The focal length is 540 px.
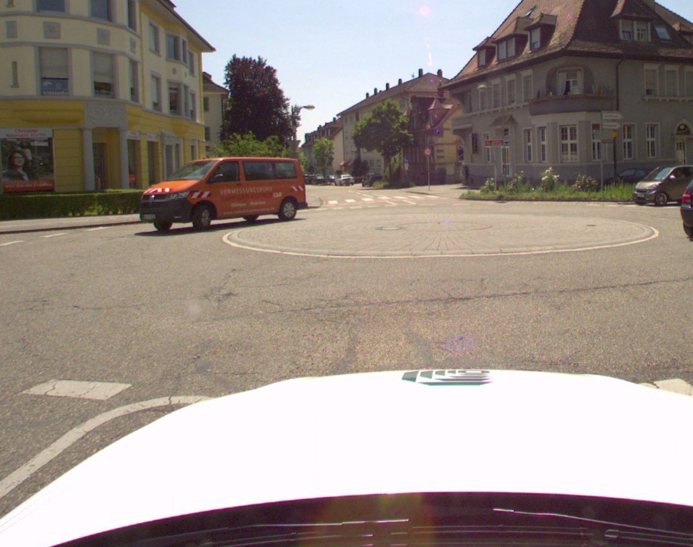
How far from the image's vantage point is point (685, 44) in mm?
30273

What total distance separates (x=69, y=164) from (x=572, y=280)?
2493cm

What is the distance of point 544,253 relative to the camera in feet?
27.0

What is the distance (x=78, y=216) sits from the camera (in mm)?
21029

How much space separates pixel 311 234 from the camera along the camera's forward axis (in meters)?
12.1

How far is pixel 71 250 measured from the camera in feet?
39.8

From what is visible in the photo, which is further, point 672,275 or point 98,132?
point 98,132

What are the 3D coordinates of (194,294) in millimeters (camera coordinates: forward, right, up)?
(7160, -1776, -191)

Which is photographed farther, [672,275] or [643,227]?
[643,227]

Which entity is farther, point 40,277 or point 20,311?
point 40,277

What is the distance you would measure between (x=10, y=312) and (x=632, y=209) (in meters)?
17.4

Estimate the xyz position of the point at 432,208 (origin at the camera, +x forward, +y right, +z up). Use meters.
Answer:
(21.02, 3.49, 2.53)

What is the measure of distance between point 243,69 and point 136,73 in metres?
27.6

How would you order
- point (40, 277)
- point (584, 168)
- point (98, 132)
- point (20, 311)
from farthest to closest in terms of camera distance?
point (584, 168), point (98, 132), point (40, 277), point (20, 311)

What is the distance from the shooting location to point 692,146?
3149cm

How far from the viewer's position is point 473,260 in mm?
7933

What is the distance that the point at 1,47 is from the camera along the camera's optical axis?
949 inches

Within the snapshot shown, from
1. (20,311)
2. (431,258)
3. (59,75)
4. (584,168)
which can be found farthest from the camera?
(584,168)

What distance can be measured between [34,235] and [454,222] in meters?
11.1

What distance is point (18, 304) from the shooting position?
7484 millimetres

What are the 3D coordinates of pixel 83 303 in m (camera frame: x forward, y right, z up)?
(7.22, -3.02, -0.28)

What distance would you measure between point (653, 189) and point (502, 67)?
18.7m

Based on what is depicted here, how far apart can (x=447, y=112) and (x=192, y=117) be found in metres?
23.7
